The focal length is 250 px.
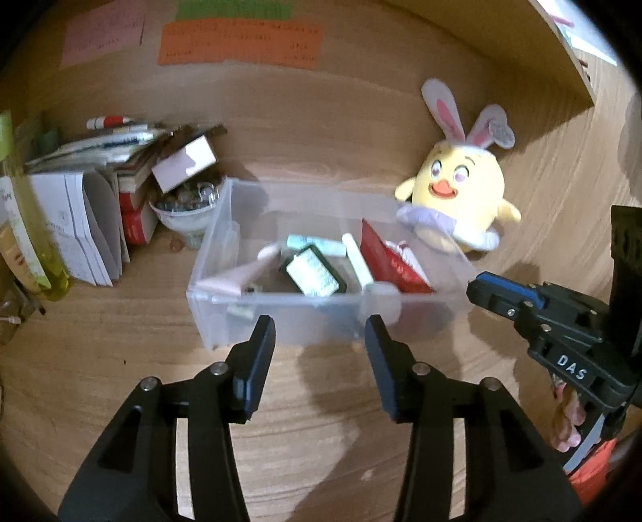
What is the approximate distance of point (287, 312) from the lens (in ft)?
0.53

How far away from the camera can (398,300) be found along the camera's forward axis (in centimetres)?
17.2

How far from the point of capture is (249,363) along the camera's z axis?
0.265ft

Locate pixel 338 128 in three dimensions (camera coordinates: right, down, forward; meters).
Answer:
(0.026, -0.191, 0.323)

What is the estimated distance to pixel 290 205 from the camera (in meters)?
0.28

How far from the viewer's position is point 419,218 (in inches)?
12.65

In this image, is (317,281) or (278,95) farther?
(278,95)

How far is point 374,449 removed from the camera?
0.15 meters

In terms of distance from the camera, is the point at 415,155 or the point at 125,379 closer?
the point at 125,379

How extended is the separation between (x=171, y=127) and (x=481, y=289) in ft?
1.25

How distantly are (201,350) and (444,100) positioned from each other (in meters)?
0.45

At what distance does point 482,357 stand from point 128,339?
1.232ft

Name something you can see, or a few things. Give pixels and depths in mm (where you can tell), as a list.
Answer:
- clear plastic bin [225,321]
- yellow-green bottle [36,225]
- red packet [385,261]: 243 mm

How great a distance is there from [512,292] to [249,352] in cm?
16.6

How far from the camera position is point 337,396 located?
0.592 ft

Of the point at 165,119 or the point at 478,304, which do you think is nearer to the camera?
the point at 478,304

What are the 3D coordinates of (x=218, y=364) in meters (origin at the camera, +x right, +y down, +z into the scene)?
(-0.037, 0.038, 0.078)

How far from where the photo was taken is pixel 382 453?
145 millimetres
